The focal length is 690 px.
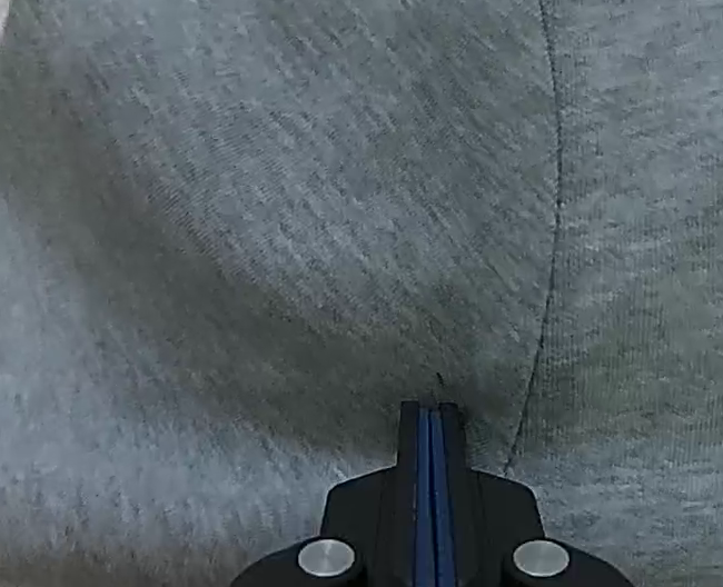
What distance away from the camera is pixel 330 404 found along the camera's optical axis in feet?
0.457

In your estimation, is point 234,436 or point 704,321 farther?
point 234,436

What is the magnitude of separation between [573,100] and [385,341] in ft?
0.195

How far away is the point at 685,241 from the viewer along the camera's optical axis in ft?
0.379

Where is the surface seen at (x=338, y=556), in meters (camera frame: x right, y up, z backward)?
(-0.003, -0.034, -0.085)

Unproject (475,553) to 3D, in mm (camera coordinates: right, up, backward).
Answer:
(15, -35, -87)

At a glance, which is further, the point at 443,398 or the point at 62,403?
the point at 62,403

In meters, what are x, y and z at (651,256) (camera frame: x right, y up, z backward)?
(0.053, 0.006, -0.118)

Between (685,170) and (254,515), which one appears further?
(254,515)

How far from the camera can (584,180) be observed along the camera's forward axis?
4.80 inches

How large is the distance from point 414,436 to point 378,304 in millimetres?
29

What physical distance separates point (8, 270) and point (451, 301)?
0.407 feet

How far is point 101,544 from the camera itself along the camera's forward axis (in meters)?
0.157

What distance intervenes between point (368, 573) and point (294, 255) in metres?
0.071

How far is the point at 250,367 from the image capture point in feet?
0.476

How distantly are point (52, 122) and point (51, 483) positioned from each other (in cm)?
9.4

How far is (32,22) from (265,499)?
0.454ft

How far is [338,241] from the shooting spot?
13.6 cm

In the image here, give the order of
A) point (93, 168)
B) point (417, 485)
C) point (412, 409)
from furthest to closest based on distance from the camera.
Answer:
point (93, 168)
point (412, 409)
point (417, 485)

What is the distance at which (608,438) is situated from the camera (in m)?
0.124

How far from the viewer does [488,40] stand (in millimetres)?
125

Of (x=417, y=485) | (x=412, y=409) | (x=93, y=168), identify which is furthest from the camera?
(x=93, y=168)

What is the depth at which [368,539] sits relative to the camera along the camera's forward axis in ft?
0.307
